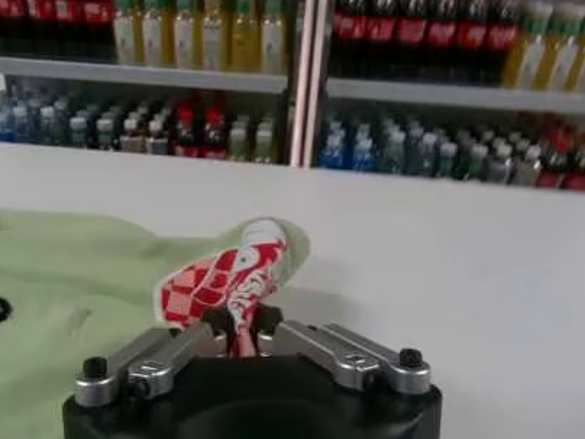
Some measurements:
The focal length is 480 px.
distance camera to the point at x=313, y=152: 46.1 in
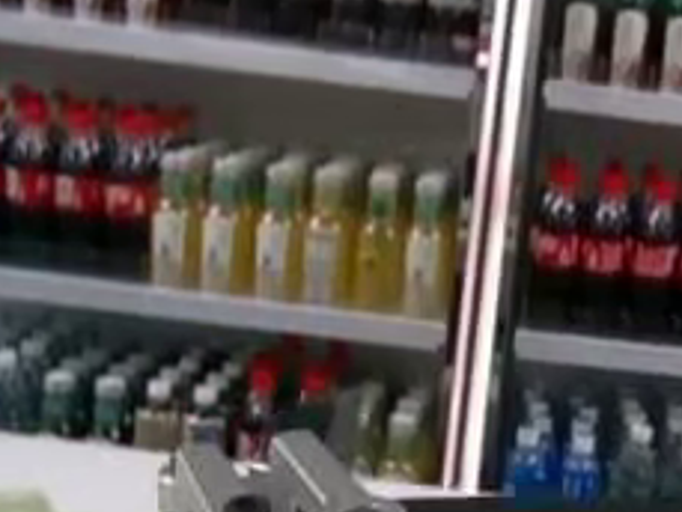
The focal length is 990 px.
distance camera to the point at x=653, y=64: 54.2 in
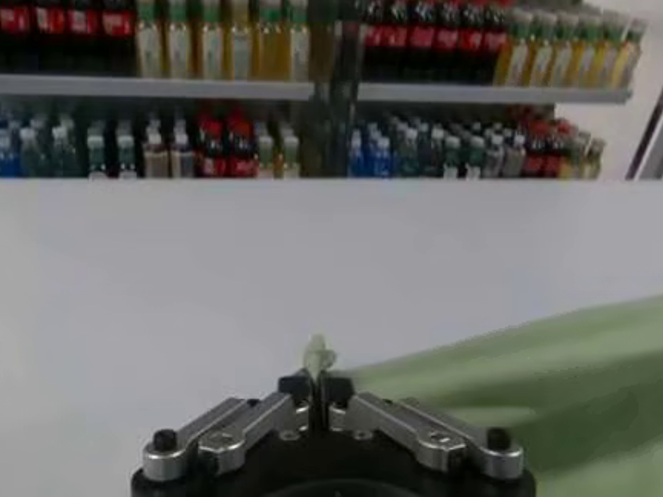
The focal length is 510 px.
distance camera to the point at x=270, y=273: 15.1 in
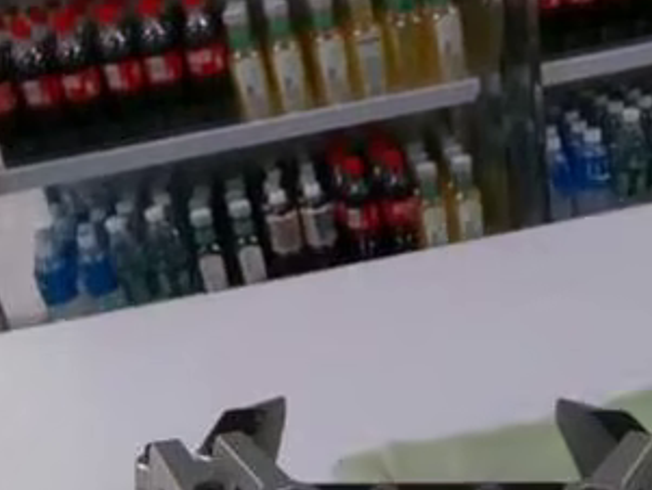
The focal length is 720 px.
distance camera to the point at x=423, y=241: 55.1 in
